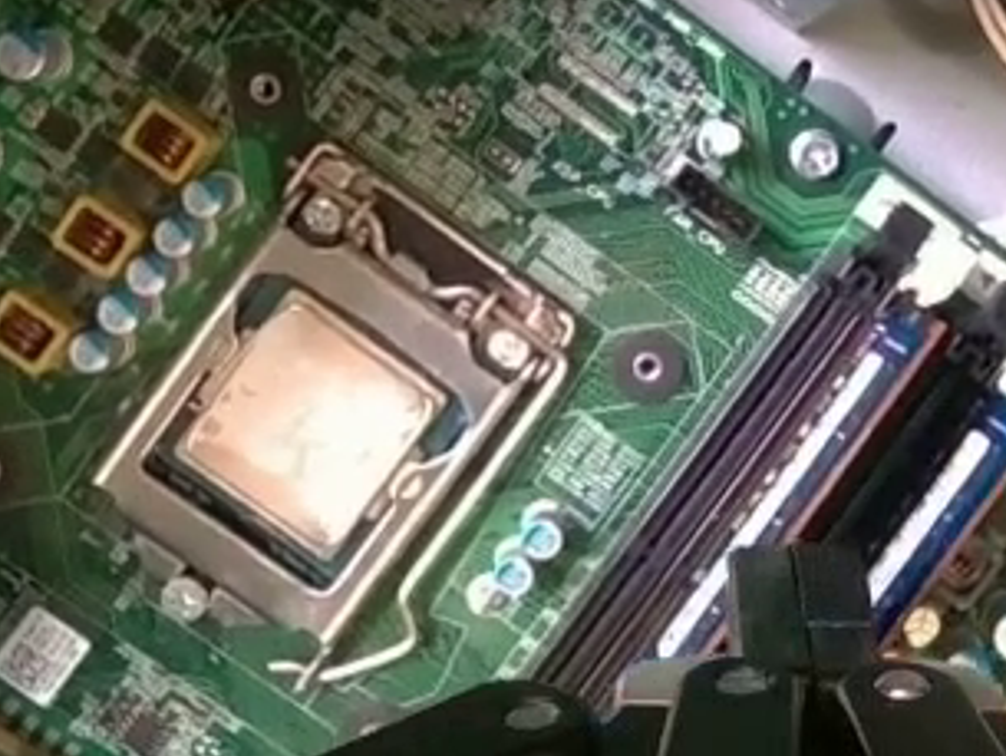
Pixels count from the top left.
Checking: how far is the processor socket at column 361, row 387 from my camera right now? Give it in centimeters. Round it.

The camera is 20 cm from the processor socket at column 361, row 387.

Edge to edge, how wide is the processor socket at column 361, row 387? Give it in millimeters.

I'd estimate 51 mm.

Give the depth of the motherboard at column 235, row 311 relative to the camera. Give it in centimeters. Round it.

It's roughly 20 cm from the lens.

